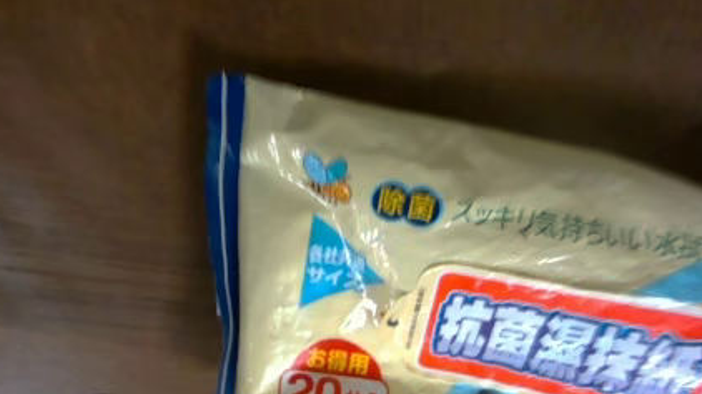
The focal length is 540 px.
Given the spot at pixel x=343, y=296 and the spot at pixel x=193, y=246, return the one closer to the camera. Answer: the spot at pixel x=343, y=296
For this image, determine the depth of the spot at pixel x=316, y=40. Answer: about 6.8 inches
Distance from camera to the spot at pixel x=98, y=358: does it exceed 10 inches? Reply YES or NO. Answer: NO
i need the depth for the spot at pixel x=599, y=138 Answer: about 7.5 inches
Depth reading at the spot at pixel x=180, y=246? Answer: about 7.7 inches
